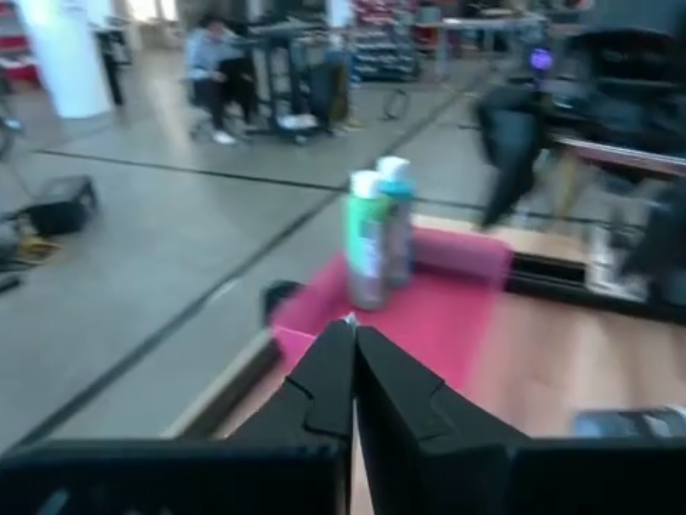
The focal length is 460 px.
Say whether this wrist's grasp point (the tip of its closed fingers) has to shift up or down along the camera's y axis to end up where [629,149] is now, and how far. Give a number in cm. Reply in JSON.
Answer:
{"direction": "up", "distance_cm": 8.1}

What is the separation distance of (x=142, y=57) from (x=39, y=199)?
12.605 ft

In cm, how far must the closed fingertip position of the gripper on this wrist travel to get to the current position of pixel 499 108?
24.9

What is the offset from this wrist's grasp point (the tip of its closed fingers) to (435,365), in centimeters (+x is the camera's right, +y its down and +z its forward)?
(9.1, 9.0, 37.0)

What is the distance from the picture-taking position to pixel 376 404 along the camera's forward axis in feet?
0.259

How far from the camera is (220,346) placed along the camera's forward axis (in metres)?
1.786

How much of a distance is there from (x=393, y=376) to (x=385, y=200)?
0.444 m

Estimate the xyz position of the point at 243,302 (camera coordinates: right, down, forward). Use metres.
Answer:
(-0.447, 0.201, 2.044)

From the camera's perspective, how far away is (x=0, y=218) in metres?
2.641

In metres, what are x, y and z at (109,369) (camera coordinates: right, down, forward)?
(-0.895, 0.430, 1.699)

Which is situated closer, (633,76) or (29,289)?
(633,76)

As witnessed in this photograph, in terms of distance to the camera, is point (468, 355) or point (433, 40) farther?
point (433, 40)

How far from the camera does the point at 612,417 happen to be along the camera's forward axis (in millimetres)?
359

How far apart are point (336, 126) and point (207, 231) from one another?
7.089ft

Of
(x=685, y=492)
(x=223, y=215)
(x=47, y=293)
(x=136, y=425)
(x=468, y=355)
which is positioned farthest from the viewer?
(x=223, y=215)

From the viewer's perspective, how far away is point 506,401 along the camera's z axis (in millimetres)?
437

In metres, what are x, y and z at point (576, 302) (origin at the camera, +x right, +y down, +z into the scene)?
(0.271, 0.053, 0.558)

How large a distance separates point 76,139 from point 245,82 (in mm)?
1952

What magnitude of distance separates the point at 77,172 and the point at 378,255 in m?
3.954

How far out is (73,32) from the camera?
15.824 ft

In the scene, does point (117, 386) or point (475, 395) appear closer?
point (475, 395)

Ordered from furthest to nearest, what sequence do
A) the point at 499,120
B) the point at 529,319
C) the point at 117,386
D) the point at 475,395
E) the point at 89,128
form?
the point at 89,128
the point at 117,386
the point at 529,319
the point at 475,395
the point at 499,120

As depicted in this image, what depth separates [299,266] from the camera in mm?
2283

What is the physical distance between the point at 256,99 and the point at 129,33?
8.570ft

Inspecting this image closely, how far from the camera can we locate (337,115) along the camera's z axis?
4364 millimetres

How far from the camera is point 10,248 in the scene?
8.470ft

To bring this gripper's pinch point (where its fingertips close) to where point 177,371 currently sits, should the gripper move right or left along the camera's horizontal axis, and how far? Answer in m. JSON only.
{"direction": "left", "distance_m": 0.620}
